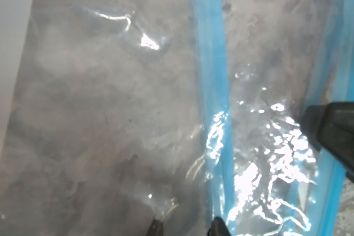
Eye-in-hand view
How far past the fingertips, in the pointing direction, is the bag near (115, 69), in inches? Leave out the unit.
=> 0.9
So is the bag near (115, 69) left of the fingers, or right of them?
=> left
